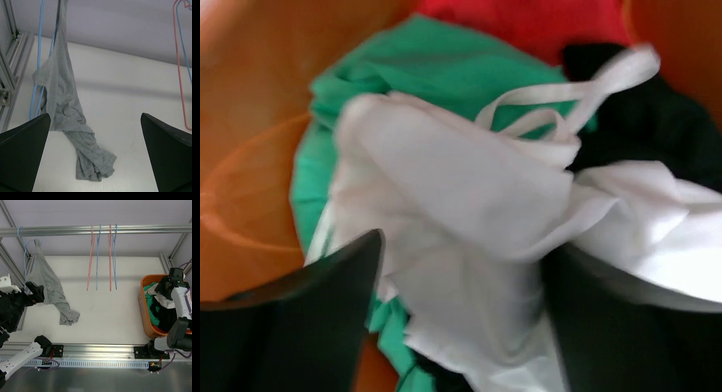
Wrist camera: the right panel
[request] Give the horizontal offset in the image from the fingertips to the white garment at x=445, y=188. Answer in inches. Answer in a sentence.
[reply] I'd say 0.2 in left.
